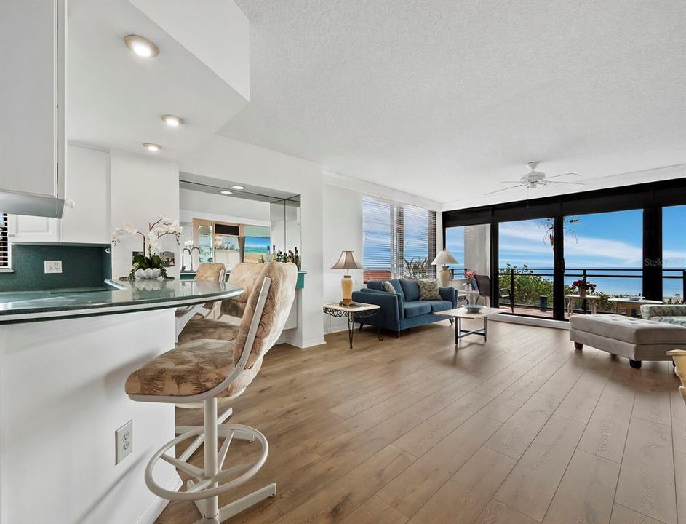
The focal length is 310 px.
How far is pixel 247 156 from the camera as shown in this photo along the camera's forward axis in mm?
3732

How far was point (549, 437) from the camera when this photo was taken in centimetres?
197

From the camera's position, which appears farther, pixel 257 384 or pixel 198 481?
pixel 257 384

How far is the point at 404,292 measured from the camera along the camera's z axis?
556cm

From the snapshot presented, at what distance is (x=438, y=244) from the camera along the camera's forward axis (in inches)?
286

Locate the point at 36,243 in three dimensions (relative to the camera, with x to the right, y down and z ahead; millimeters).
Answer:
(-2468, -149, 2484)

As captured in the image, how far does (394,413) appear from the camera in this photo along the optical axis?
2295mm

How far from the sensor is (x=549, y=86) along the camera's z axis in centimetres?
252

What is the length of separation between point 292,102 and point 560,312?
18.9 feet

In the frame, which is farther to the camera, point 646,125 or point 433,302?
point 433,302

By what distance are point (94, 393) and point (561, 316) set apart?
6.71 m

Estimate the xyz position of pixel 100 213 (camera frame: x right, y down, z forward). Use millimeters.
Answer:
(-2103, -419, 2676)

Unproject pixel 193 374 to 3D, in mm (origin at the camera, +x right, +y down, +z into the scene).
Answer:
(-514, 387, 1064)

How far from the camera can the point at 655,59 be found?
218 centimetres

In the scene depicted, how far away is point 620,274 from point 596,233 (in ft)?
3.23

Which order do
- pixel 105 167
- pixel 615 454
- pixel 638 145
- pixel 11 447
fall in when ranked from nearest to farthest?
pixel 11 447, pixel 615 454, pixel 105 167, pixel 638 145

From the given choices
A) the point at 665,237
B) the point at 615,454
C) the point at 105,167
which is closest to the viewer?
the point at 615,454

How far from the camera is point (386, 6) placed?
5.75 feet

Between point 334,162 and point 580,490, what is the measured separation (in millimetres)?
4113

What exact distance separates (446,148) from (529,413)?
118 inches

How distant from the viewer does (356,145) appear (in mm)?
3840

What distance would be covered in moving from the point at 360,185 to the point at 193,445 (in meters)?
4.58

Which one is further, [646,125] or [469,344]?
[469,344]
